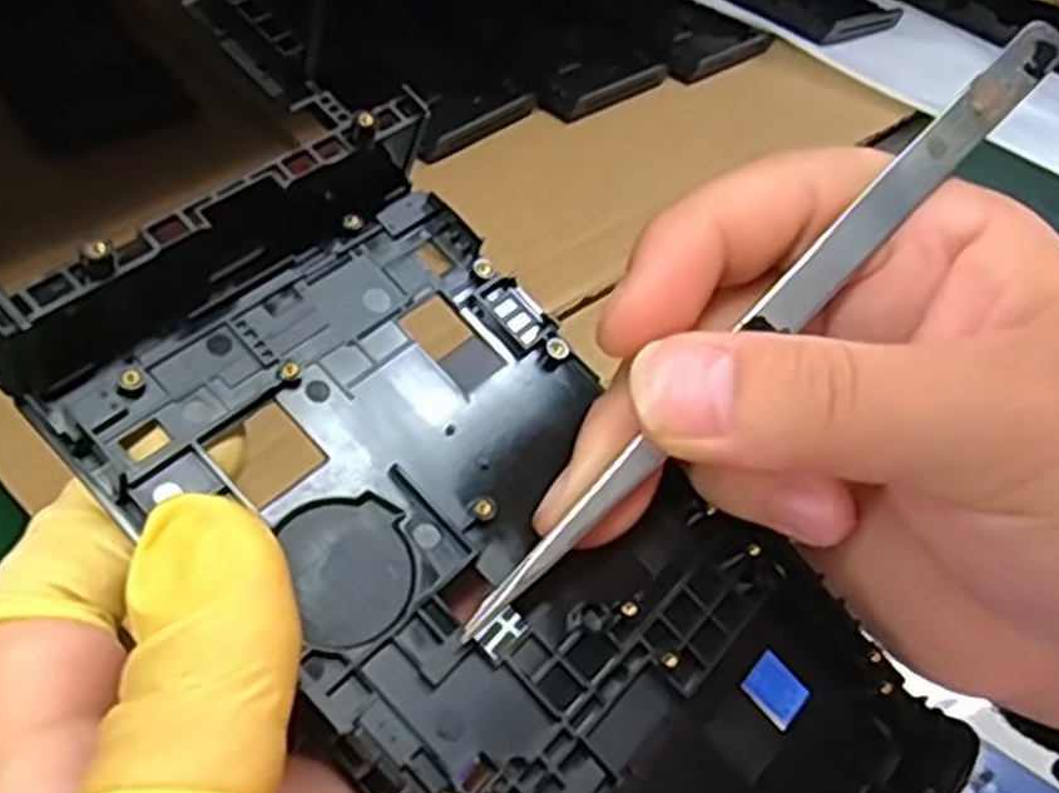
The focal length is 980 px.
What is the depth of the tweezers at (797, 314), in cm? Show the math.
Opposite edges: (1055, 28), (466, 641)
True size across the line of sight ≈ 13.0 cm
Apparent size = sqrt((1055 - 466)^2 + (641 - 28)^2) = 850 px
Distance from the camera = focal length * true size / apparent size = 980 * 13.0 / 850 = 15.0 cm
